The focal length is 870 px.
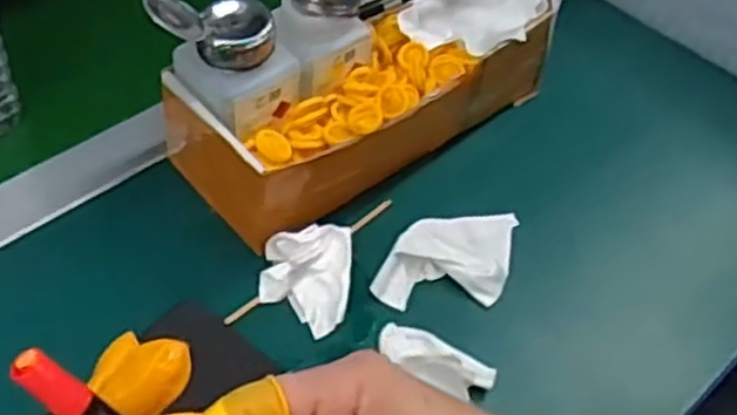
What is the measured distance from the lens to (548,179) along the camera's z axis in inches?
21.85

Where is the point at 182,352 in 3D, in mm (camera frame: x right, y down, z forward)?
(-54, 42, 253)

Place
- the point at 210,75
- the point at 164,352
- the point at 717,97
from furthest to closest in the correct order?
1. the point at 717,97
2. the point at 210,75
3. the point at 164,352

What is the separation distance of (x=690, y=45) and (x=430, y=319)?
30.5 centimetres

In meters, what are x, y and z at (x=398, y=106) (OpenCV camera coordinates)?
(0.016, -0.055, 0.467)

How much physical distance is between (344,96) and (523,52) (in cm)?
13.3

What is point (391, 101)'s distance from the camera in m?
0.468

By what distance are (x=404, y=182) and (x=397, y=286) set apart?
0.075 m

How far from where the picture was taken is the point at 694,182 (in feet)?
1.932

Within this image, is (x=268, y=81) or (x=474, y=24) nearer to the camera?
(x=268, y=81)

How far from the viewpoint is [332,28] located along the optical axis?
464 mm

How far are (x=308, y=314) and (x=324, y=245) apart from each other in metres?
0.037

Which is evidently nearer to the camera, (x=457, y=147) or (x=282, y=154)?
(x=282, y=154)

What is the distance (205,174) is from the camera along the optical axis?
0.486 metres

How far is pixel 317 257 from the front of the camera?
463 mm

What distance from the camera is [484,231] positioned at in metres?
0.502

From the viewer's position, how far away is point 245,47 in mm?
437

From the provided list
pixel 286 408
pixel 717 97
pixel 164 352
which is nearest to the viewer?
pixel 164 352

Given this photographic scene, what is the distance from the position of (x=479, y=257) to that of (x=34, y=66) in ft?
1.164

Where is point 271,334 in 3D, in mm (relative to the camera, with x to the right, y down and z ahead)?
(-50, 65, 451)

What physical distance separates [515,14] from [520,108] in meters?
0.068

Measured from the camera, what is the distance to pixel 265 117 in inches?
17.94

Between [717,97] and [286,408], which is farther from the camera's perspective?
[717,97]
